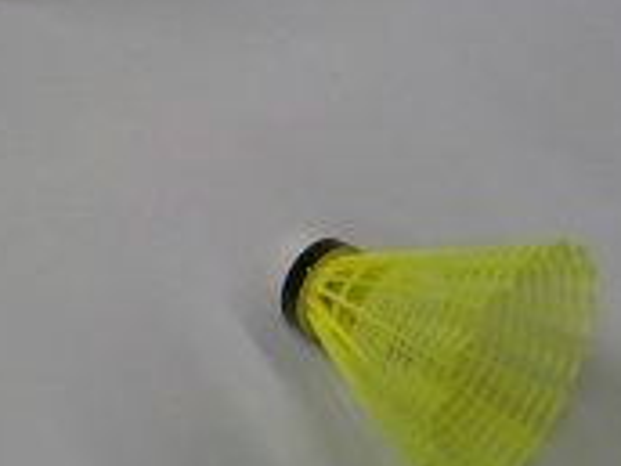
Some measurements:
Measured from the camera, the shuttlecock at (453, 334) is 6.1 in away.
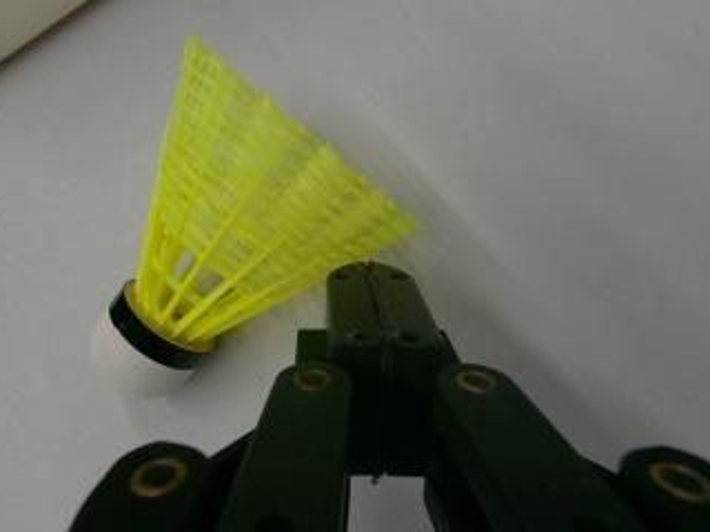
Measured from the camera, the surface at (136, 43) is 7.0 in away.
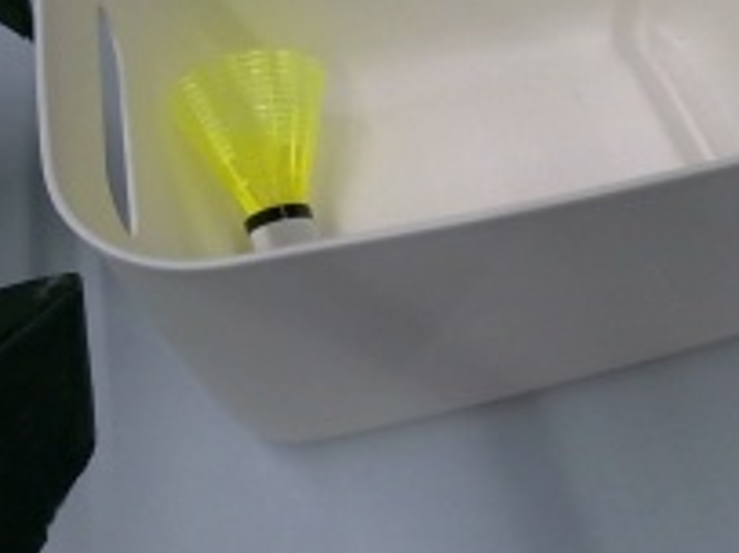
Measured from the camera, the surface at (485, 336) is 8.5 in away.
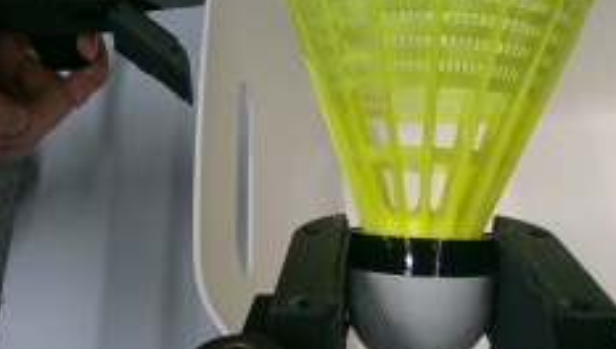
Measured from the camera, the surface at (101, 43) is 10.9 in away.
